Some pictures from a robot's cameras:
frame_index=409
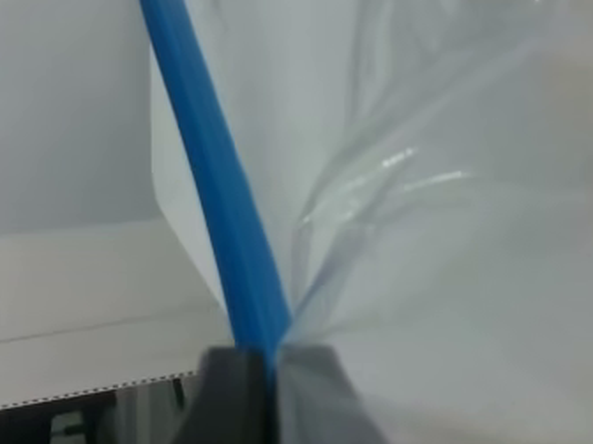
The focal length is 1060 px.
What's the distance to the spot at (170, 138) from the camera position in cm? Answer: 70.7 centimeters
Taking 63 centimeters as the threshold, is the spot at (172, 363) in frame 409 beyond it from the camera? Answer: yes
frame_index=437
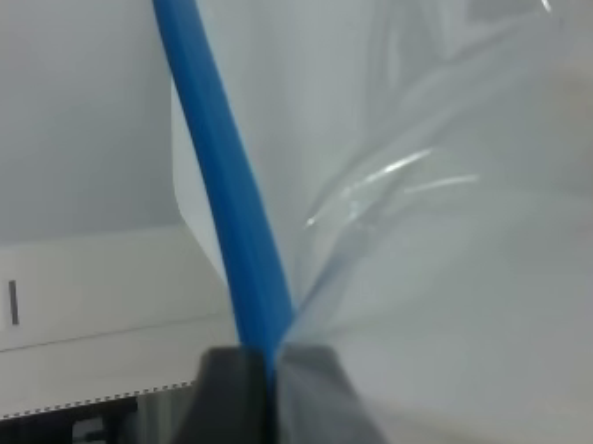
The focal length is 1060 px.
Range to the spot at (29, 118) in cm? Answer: 74.4 centimeters
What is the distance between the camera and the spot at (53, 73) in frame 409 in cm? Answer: 72.9 centimeters
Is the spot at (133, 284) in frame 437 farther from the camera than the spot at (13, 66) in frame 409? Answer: yes
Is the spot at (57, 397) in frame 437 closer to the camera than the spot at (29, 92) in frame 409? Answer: no
